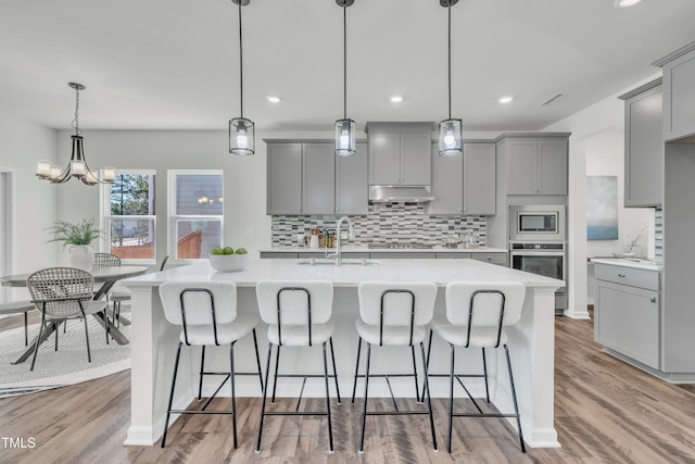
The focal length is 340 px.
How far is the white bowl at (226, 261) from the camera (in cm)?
214.1
